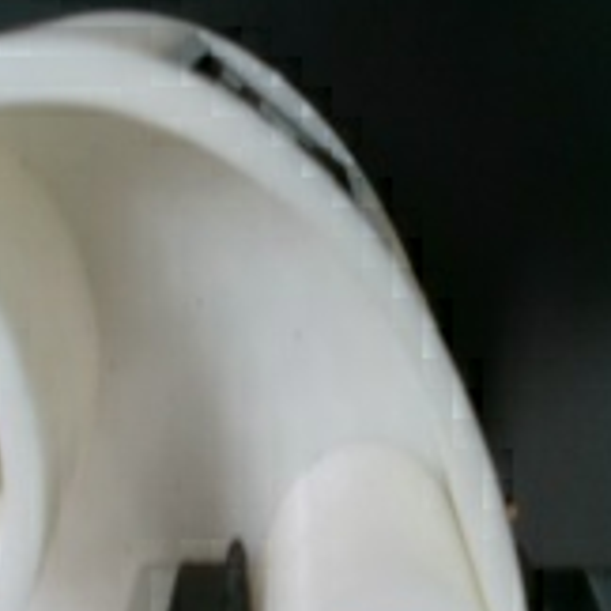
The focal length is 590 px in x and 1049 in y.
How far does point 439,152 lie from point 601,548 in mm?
49

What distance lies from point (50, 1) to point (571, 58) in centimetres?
7.2

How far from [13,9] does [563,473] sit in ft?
0.30

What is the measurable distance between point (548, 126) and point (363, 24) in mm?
29

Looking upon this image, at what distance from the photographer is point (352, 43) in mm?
83

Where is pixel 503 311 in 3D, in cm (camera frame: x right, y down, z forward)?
(3.1, 0.1, 9.1)

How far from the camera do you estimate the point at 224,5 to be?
0.08 m

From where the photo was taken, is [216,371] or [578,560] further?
[578,560]

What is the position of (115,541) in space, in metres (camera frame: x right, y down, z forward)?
(-0.026, 0.018, 0.084)

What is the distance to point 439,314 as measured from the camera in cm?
9.1

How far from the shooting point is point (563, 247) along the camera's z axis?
0.295 ft

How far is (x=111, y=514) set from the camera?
0.272 feet

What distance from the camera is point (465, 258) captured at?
3.52 inches

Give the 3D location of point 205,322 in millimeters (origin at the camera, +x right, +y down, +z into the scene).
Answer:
(-13, 1, 78)

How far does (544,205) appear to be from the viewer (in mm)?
89

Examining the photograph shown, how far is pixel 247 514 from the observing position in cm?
8.3

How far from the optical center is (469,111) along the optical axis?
8.5cm

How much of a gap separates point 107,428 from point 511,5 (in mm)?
64
